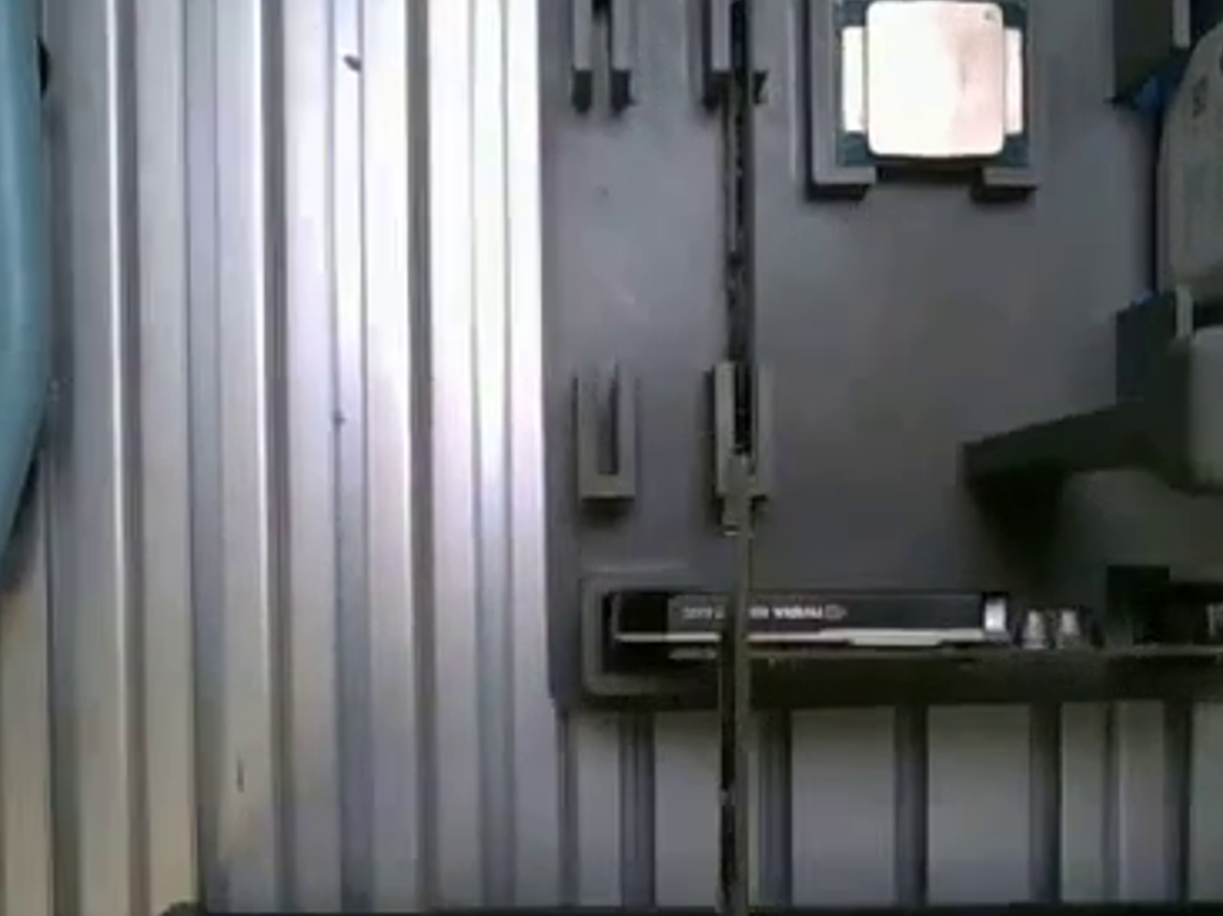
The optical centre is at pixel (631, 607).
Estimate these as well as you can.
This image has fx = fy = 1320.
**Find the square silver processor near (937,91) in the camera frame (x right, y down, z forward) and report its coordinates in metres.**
(0.082, -0.139, 0.352)

